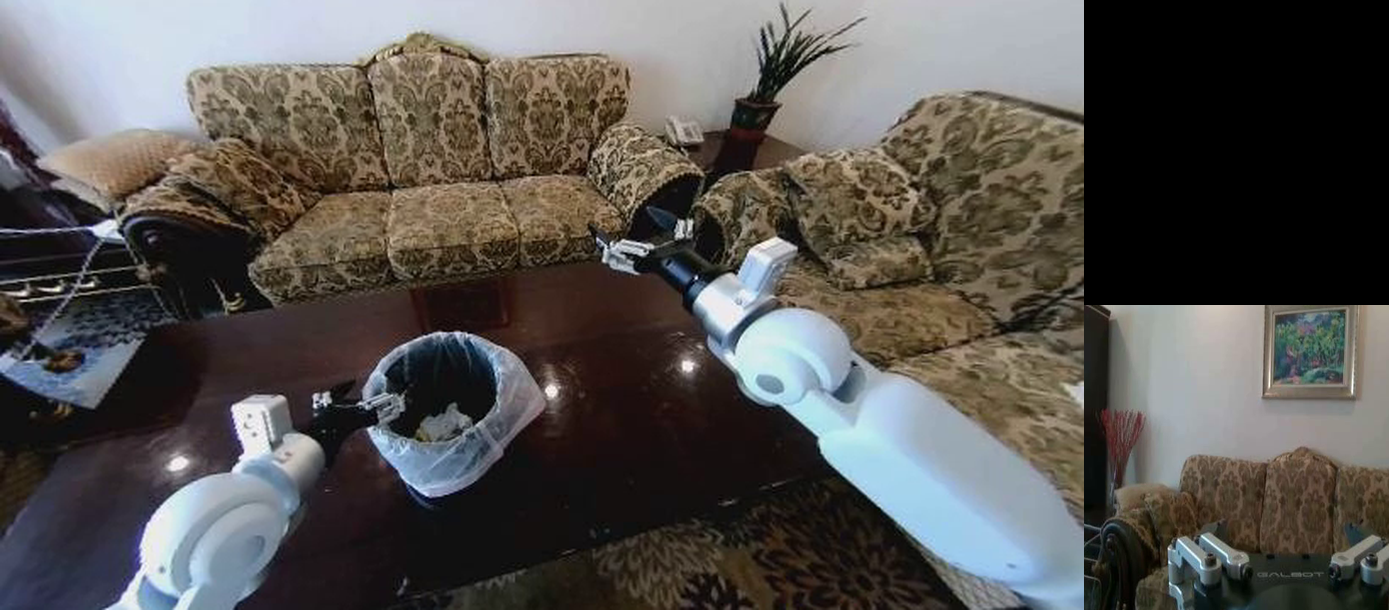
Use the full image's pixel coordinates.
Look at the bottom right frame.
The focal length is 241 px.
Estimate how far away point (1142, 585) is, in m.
1.360
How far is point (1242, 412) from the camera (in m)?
2.260
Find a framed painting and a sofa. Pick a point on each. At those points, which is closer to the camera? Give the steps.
Framed painting: at (1311, 345), depth ≈ 207.6 cm
Sofa: at (1327, 502), depth ≈ 173.9 cm
Compare the depths: 173.9 < 207.6
Closer: sofa
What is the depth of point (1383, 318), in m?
1.939
